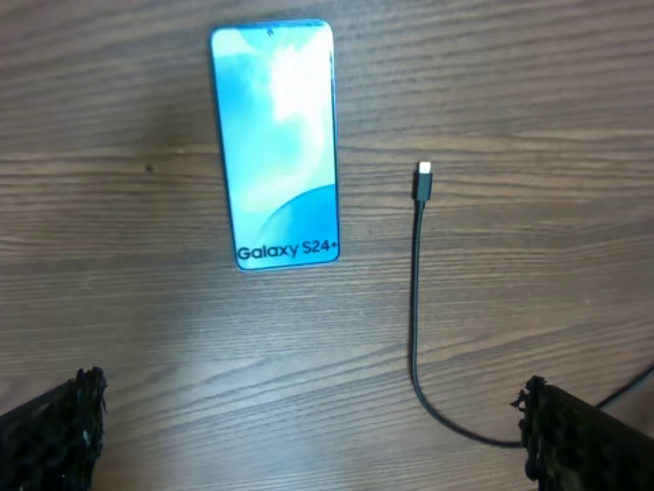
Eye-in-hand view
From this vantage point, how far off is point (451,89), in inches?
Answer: 11.9 inches
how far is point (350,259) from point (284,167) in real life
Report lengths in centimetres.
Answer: 8.6 centimetres
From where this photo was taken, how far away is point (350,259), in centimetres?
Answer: 33.1 centimetres
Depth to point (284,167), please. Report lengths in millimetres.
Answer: 293 millimetres
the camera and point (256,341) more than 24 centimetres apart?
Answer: Yes
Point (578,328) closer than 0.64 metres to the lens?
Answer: Yes
